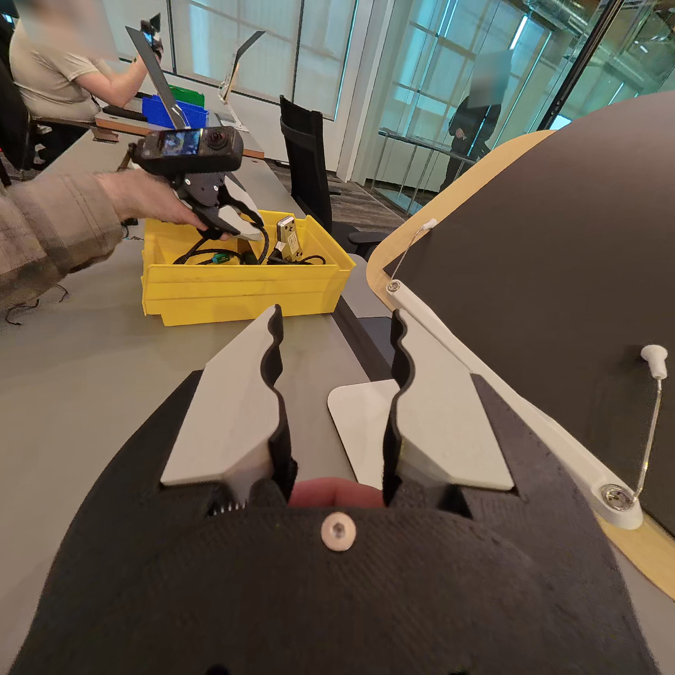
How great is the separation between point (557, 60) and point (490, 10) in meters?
1.217

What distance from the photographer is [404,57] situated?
4.083 metres

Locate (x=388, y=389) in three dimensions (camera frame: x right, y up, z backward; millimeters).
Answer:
(72, -74, -400)

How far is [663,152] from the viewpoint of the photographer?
0.229m

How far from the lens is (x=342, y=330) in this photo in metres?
0.486

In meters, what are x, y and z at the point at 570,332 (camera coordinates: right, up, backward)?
(0.157, 0.003, -0.191)

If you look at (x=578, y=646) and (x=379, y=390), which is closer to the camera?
(x=578, y=646)

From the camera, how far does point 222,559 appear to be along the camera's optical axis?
0.046 metres

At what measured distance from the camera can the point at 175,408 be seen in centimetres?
7.8

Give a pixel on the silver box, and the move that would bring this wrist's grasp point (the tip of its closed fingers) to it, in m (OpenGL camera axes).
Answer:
[290, 237], offset (-0.091, 0.179, -0.397)

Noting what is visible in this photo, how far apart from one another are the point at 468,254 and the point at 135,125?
1787 millimetres

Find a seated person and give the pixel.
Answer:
(55,84)

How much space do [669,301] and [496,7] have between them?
6.450 meters

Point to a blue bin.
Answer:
[156, 111]

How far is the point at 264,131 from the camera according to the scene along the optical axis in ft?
14.012

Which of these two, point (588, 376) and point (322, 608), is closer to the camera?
point (322, 608)

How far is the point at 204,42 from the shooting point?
11.657 feet

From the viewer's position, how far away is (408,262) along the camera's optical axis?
10.95 inches

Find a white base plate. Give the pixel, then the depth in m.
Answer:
(358, 412), 0.356 m

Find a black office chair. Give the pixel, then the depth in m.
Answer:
(307, 153), 1.091 m

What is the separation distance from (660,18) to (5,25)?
5.493 m

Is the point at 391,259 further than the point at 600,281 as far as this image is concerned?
Yes
